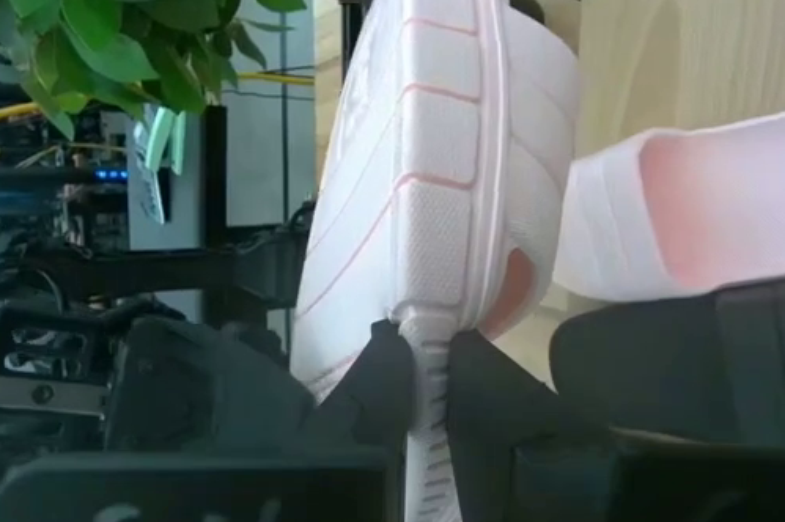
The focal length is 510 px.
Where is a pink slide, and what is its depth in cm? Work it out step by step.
Position in the image: (737, 203)
Endpoints: (710, 129), (737, 284)
Size in pixels = √((737 − 710)² + (284 − 129)²) = 157 px
Physical size ≈ 8.7 cm
Depth = focal length × physical size / size in pixels = 510 × 8.7 / 157 = 28.3 cm
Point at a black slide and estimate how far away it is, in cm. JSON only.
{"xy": [744, 365], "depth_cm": 24.4}
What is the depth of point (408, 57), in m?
0.12
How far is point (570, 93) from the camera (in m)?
0.14
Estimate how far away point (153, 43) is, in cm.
23.5
